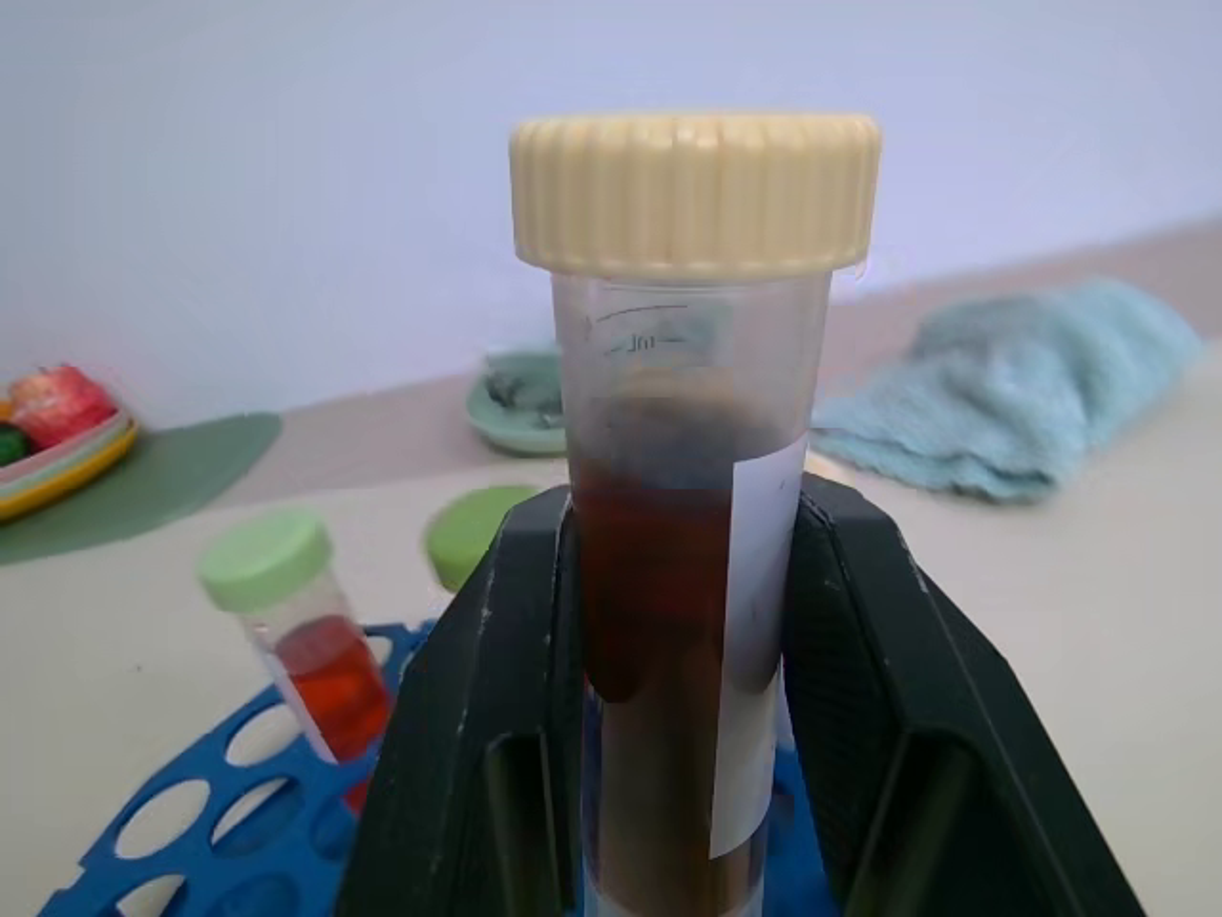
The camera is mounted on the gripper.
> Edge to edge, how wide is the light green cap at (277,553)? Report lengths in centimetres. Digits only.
3.4
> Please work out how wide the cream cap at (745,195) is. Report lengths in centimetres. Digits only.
1.3
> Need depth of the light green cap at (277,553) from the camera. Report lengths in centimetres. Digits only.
19.9
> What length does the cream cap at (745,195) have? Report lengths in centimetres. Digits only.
3.2
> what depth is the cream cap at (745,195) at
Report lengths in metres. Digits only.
0.060
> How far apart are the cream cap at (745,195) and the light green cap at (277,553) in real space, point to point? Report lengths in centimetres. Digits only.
17.5
